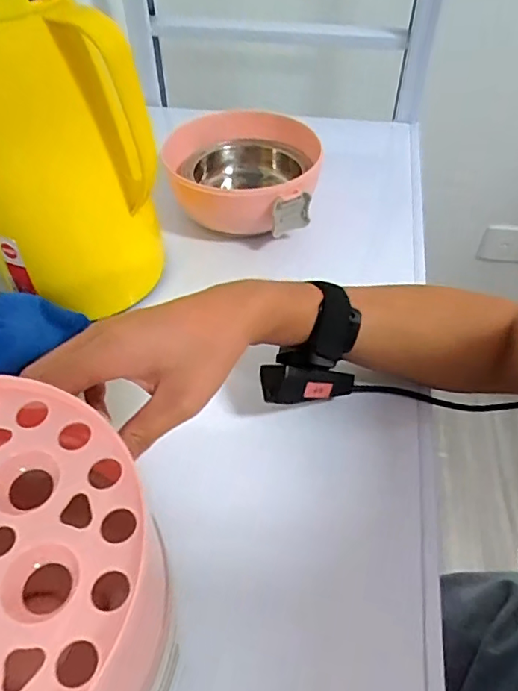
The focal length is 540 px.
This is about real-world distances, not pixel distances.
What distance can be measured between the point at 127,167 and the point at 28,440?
255mm

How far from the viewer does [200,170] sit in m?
0.56

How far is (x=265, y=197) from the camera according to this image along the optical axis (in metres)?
0.50

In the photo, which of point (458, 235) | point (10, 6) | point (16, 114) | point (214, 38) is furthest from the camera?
point (458, 235)

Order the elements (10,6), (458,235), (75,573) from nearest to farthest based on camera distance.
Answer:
(75,573), (10,6), (458,235)

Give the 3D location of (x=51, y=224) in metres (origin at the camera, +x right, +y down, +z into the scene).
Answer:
(-0.164, -0.095, 0.424)

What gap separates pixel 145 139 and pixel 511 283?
112.6 centimetres

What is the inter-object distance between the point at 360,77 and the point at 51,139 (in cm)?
53.9

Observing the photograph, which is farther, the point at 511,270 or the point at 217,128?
the point at 511,270

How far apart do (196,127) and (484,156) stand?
57.6 centimetres

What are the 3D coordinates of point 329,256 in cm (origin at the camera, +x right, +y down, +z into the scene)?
(10.9, -13.7, 82.9)

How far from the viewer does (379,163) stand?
714 millimetres

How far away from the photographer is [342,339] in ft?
1.25

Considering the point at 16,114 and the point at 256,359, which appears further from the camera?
the point at 256,359

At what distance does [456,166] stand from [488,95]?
21.8 cm

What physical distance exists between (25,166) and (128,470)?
269 mm

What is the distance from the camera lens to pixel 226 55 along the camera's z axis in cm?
86.2

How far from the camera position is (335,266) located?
840 millimetres

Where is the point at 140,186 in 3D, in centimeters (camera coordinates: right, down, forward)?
(-9.4, -12.6, 42.9)

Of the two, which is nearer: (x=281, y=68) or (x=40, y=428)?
(x=40, y=428)

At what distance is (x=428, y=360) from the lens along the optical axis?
41.8cm

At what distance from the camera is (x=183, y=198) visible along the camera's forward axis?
526mm

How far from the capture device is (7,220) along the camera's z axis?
0.41 meters
